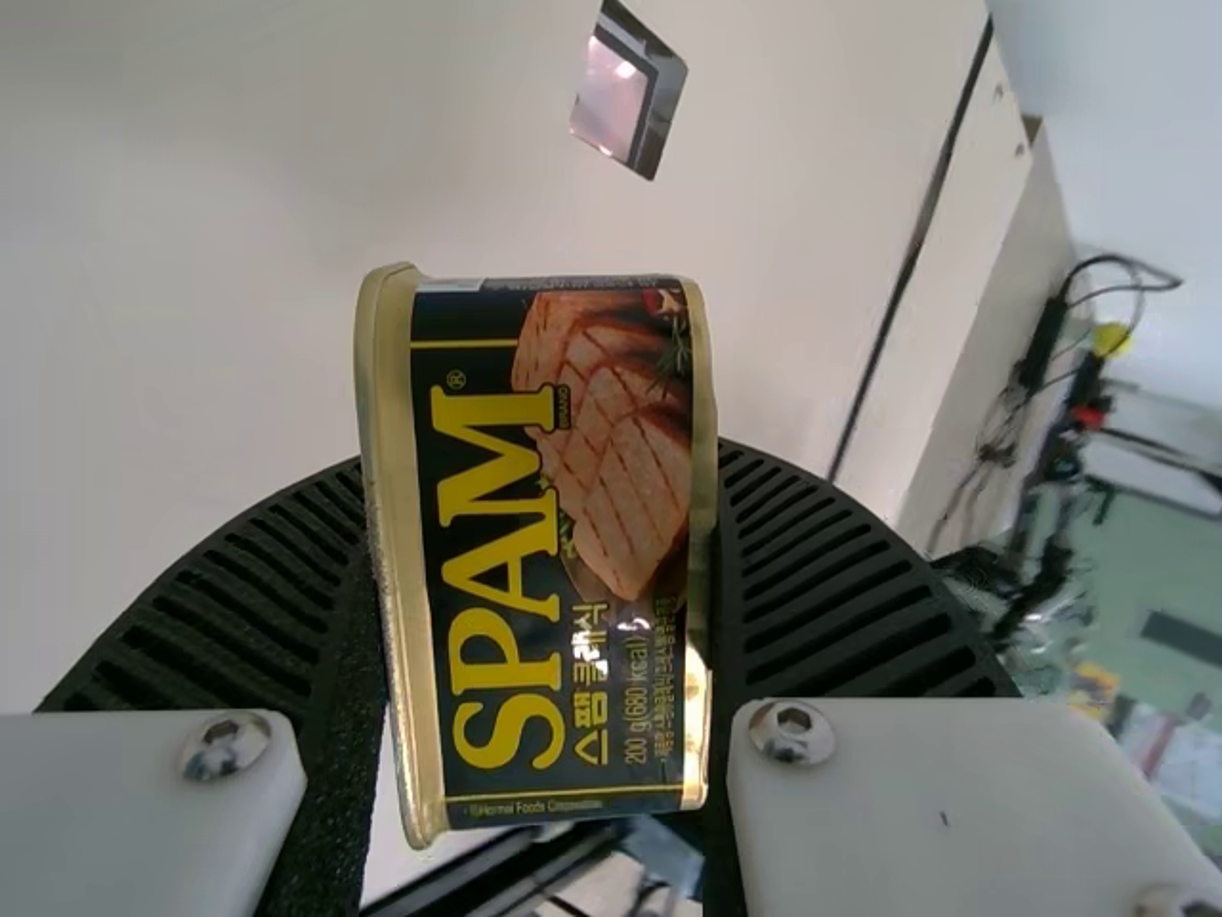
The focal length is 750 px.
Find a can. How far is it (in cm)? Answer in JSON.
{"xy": [537, 411], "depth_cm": 10.1}
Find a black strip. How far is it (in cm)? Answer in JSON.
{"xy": [986, 37], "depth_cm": 59.0}
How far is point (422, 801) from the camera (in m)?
0.108
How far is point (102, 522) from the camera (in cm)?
19.8
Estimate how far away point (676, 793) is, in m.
0.114
